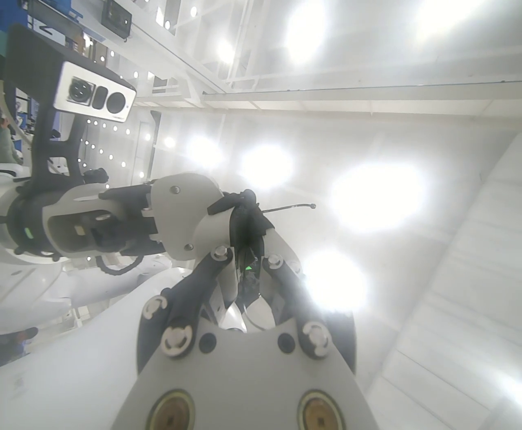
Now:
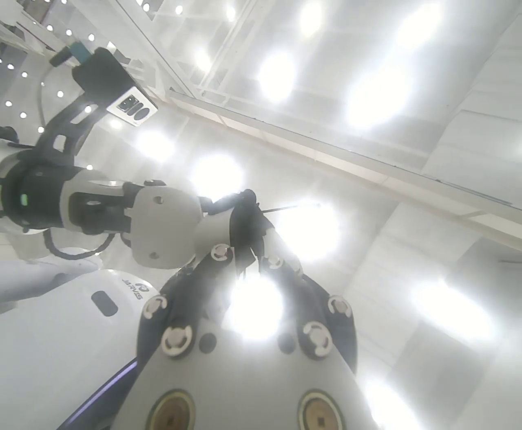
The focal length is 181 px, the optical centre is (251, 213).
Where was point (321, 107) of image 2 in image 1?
[368, 45]
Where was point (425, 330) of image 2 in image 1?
out of view
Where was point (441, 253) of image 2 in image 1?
out of view
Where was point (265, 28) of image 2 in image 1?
out of view
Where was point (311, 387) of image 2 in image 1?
on the gripper
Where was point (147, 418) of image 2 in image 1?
on the gripper
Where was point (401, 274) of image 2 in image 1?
out of view
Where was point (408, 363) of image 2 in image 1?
out of view
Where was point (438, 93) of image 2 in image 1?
out of view
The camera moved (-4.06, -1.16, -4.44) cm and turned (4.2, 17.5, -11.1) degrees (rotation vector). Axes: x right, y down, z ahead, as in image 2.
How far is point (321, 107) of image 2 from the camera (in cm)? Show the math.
Same point in image 1: (368, 45)
Lens distortion: small
Without the rotation = (368, 45) rotated by (-4.2, -17.5, 11.1) degrees = (319, 105)
Parallax in x = 319 - 321 = -2 px, too small to triangulate
Depth ≈ 271.4 cm
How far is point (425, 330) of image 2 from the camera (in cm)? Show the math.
Same point in image 1: out of view, so can't triangulate
Depth ≈ 188.8 cm
